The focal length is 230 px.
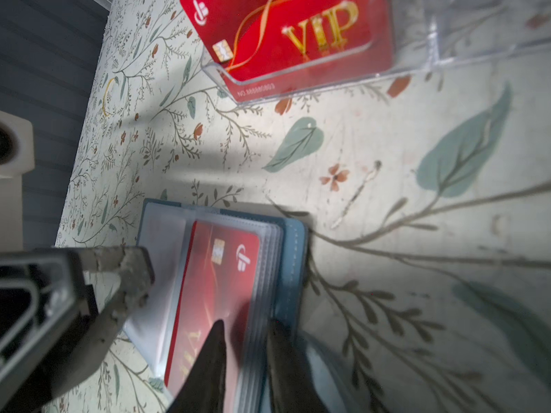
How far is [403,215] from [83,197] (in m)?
0.444

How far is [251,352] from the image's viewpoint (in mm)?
92

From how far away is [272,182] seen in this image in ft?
0.387

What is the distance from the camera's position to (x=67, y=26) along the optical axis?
1.473ft

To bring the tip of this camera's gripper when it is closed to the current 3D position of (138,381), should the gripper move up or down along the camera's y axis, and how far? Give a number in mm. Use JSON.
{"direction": "down", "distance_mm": 73}

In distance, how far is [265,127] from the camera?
5.00 inches

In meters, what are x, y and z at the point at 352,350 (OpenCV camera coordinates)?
(0.026, 0.047, 0.085)

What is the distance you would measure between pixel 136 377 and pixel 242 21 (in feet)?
0.741

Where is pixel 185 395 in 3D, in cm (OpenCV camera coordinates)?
(-2.4, 4.6, 5.8)

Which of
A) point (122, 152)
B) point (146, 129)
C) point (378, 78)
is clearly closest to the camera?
point (378, 78)

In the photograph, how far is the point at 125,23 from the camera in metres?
0.357

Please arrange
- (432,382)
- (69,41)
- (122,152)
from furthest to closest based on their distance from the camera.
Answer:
(69,41)
(122,152)
(432,382)

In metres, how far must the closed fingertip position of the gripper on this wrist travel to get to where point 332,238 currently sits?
0.050

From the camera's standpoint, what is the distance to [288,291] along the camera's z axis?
96mm

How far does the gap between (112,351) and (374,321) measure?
228 millimetres

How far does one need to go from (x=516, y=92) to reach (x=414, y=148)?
0.084ft

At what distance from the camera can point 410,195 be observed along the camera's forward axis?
82 mm

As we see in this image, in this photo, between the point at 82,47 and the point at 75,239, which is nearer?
the point at 75,239

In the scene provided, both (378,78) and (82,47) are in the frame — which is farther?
(82,47)

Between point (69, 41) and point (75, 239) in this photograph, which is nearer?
point (75, 239)

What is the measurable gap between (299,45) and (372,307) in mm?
98

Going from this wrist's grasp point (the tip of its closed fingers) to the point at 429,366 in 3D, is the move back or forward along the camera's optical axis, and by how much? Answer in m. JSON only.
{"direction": "back", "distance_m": 0.022}

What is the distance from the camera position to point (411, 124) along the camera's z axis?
3.39 inches

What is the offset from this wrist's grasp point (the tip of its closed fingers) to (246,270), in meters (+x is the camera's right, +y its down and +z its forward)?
(-0.001, -0.023, 0.004)

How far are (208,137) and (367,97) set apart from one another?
4.10 inches

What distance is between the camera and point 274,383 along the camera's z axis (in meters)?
0.073

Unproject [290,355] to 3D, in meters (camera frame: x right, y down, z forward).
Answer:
(0.004, 0.045, 0.076)
